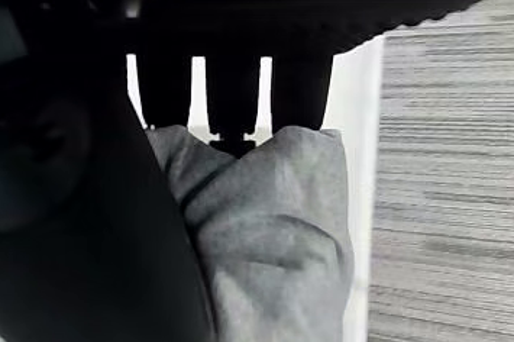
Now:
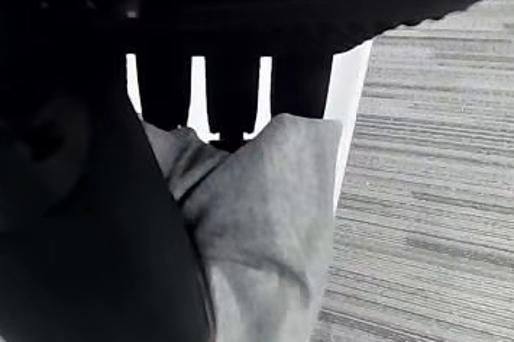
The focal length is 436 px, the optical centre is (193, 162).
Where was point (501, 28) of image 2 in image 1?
[489, 21]
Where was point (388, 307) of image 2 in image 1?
[415, 320]
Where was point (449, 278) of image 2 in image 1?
[476, 281]
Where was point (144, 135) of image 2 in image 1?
on the gripper
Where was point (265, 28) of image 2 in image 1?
on the gripper
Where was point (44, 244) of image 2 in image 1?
on the gripper
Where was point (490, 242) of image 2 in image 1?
out of view
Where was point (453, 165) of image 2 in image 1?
[462, 161]
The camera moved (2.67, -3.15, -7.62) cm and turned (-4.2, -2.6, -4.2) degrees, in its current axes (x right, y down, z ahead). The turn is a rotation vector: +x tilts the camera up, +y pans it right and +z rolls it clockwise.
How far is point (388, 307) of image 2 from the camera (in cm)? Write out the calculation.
Same point in image 1: (415, 320)
Lens distortion: small
With the camera's turn undone = (415, 320) rotated by (4.2, 2.6, 4.2) degrees = (423, 304)
Disparity in x = 423 - 388 = 35 px
Pixels from centre = 423 - 193 = 230 px
Depth = (focal length × move right - pixels from centre × move ahead) / disparity = (436 × 2.67 - 230 × (-7.62)) / 35 = (1164.12 - (-1752.6)) / 35 = 2916.72 / 35 = 83.3 cm
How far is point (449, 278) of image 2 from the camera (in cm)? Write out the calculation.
Same point in image 1: (476, 281)
Lens distortion: small
With the camera's turn undone = (476, 281) rotated by (4.2, 2.6, 4.2) degrees = (491, 272)
Disparity in x = 491 - 449 = 42 px
Pixels from centre = 491 - 193 = 298 px
Depth = (focal length × move right - pixels from centre × move ahead) / disparity = (436 × 2.67 - 298 × (-7.62)) / 42 = (1164.12 - (-2270.76)) / 42 = 3434.88 / 42 = 81.8 cm
